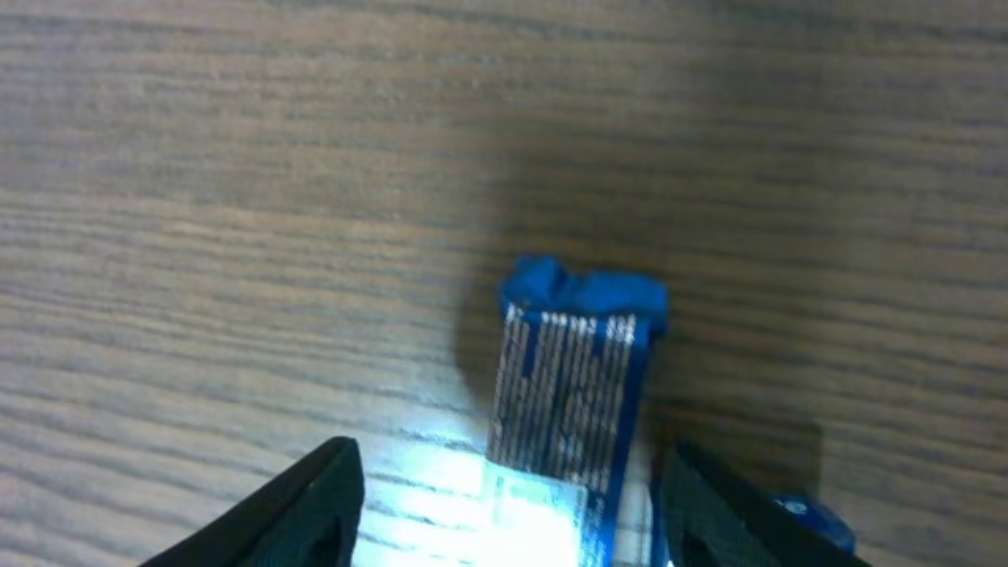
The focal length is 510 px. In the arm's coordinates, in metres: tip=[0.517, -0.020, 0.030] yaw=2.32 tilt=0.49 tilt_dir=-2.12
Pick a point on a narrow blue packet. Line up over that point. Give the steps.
Narrow blue packet: pixel (575, 392)
Where the gripper would land: (515, 437)
Error right in the picture ≈ 0.013 m
Error up in the picture ≈ 0.011 m
Picture right, in the arm's axes = (cos(yaw), sin(yaw)) = (cos(2.32), sin(2.32)) = (-0.681, 0.732)
Picture up, in the arm's axes = (-sin(yaw), cos(yaw)) = (-0.732, -0.681)
Move = error right × picture right + error up × picture up = 0.013 × (-0.681, 0.732) + 0.011 × (-0.732, -0.681) = (-0.017, 0.002) m
Target = tip + move = (0.517, -0.020) + (-0.017, 0.002) = (0.500, -0.018) m
Distance to move = √((-0.017)² + 0.002²) = 0.017 m
Lined up before the move (within 0.02 m)? 0.017 < 0.02, so yes
